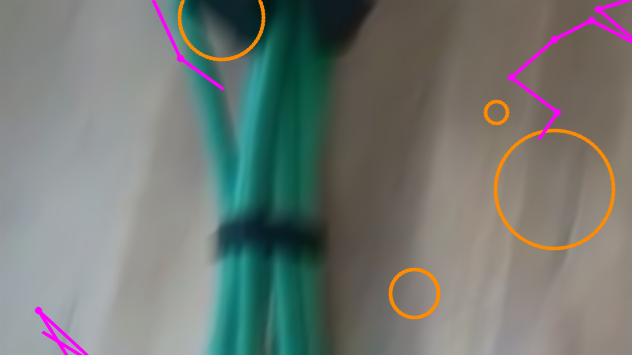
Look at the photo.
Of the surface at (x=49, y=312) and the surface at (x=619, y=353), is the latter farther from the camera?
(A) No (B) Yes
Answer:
(A) No
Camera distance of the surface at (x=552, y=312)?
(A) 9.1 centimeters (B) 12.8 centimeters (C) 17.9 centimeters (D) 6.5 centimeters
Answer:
(A) 9.1 centimeters
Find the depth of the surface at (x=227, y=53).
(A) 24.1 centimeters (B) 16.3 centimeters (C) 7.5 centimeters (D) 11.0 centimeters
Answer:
(D) 11.0 centimeters
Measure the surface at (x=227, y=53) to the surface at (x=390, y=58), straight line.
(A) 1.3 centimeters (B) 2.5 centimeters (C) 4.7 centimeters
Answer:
(B) 2.5 centimeters
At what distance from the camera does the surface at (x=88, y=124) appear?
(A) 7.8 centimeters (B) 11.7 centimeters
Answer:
(B) 11.7 centimeters
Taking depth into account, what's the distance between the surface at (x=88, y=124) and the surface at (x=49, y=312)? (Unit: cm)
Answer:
2.9 centimeters
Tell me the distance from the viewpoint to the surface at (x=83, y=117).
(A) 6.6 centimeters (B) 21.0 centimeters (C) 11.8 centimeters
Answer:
(C) 11.8 centimeters
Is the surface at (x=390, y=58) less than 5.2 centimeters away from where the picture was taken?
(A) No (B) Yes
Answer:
(A) No
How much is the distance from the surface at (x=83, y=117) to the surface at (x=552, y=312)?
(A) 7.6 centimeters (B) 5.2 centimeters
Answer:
(A) 7.6 centimeters
